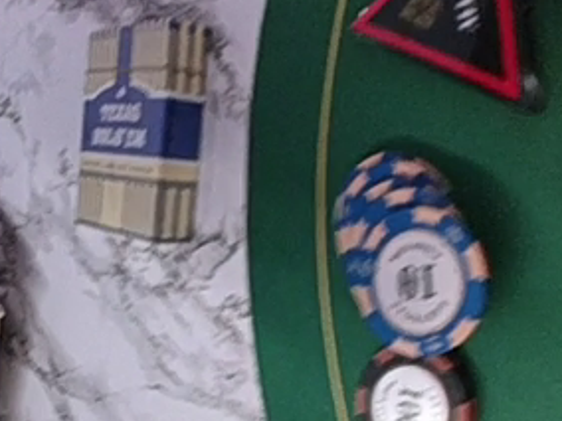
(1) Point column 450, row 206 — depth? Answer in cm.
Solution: 18.0 cm
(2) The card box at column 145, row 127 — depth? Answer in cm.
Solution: 27.0 cm
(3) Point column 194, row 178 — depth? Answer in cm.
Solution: 27.5 cm
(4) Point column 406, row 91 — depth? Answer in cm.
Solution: 20.7 cm
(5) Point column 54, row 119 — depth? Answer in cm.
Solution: 36.5 cm
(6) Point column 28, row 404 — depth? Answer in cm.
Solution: 38.6 cm
